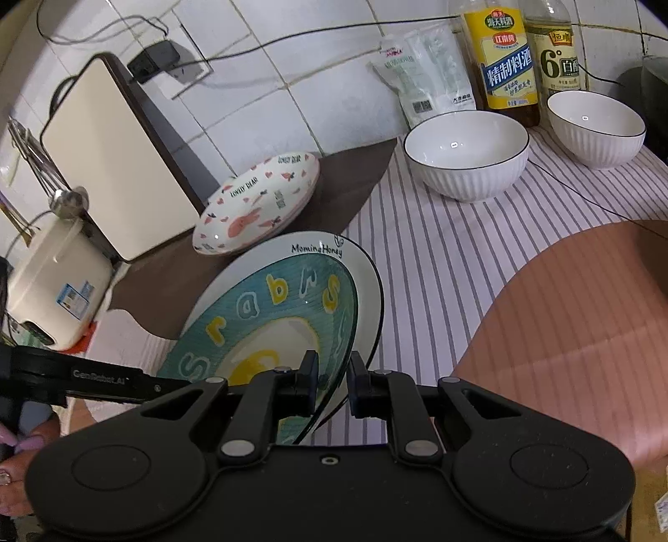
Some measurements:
The point at column 237, row 309 lies at roughly 0.24 m from the camera.
The depth of the point at column 588, row 315 is 0.16 m.
Of the pair the point at column 563, row 260 and the point at column 101, row 322, the one farther out is the point at column 101, row 322.
Of the point at column 304, row 177 and the point at column 464, row 136, the lower depth value goes to the point at column 464, row 136.
